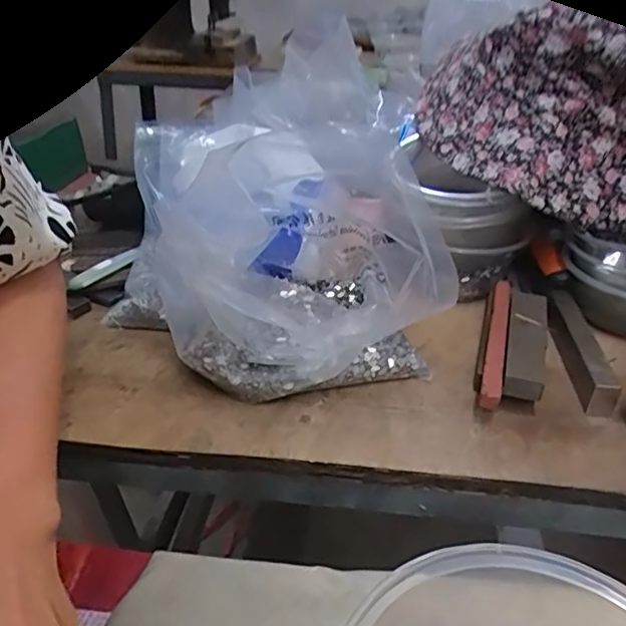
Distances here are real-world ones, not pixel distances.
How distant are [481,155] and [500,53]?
0.241 feet

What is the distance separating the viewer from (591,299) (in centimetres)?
42.8

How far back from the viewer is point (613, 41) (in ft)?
1.16

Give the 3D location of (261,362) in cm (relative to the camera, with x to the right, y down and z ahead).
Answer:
(-3.4, 3.2, 37.1)

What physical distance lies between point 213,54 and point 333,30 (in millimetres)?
1140

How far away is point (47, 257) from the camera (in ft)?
1.02

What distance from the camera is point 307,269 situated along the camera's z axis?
0.45m

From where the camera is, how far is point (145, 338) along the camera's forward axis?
1.450ft

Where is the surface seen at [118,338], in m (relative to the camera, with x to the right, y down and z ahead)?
(-0.148, 0.020, 0.436)

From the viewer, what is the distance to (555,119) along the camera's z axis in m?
0.40

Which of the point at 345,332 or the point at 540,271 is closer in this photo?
the point at 345,332

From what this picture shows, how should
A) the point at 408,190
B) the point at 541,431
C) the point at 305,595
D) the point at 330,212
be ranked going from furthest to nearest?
the point at 408,190 > the point at 330,212 > the point at 541,431 > the point at 305,595

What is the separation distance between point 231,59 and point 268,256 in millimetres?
1235

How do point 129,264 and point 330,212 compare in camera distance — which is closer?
point 330,212

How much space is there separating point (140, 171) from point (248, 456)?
0.832 feet

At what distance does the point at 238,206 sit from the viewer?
438 millimetres

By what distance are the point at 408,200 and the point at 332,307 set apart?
0.12 meters

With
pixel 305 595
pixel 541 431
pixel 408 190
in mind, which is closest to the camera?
pixel 305 595

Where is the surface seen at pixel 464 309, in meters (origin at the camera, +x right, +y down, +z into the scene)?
(0.127, -0.003, 0.479)

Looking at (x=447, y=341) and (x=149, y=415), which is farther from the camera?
(x=447, y=341)

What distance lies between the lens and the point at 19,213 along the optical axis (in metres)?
0.28

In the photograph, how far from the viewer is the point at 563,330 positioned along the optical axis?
1.375 feet

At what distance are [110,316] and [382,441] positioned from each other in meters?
0.24
